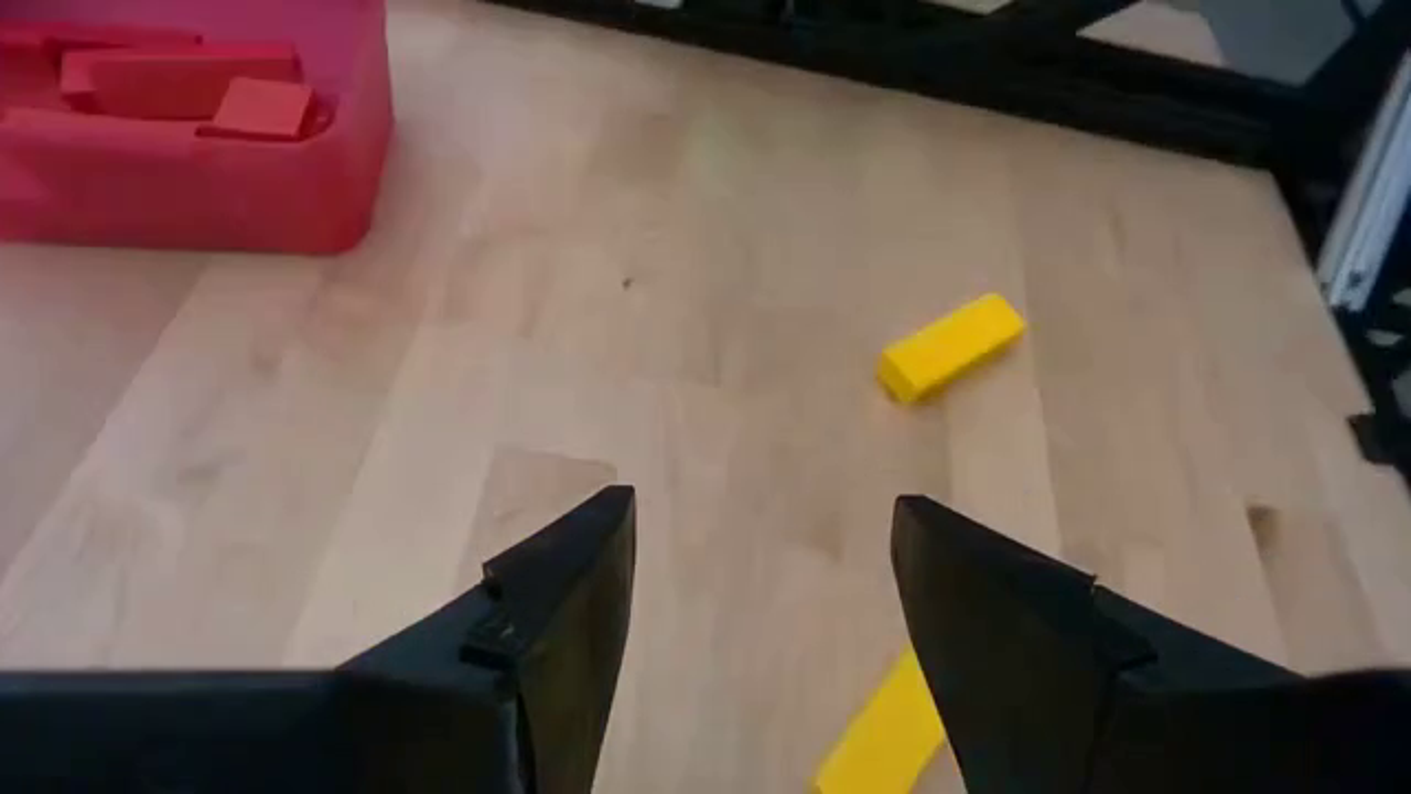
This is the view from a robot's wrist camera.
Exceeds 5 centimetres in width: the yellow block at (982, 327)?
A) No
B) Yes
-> A)
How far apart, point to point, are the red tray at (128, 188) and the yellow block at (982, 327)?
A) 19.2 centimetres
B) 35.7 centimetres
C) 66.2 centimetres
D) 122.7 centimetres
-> B)
